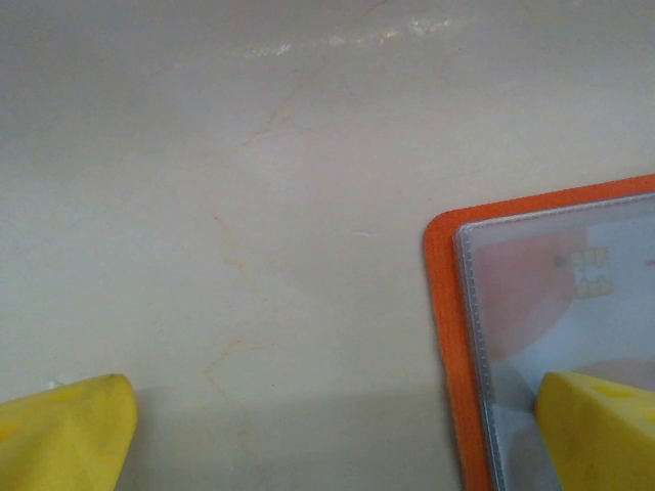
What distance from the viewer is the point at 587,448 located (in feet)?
0.250

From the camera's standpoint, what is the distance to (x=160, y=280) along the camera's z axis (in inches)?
4.00

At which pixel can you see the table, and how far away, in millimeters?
[257, 153], 101 millimeters

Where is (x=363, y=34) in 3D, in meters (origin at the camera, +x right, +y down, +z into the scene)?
(0.009, -0.053, 0.101)

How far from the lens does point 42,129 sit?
10.2 centimetres

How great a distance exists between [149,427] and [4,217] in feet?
0.215

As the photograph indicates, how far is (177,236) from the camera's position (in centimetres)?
10.2

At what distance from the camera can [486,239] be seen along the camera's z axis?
99mm

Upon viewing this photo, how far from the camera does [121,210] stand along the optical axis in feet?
0.334

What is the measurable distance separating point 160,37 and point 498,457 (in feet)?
0.442

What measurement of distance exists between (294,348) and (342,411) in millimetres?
20

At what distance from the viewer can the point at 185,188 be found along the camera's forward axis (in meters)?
0.102

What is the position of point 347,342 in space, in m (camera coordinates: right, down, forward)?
(0.005, 0.024, 0.101)

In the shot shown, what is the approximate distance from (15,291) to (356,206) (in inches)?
3.55

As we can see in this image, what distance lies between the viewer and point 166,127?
0.102 meters
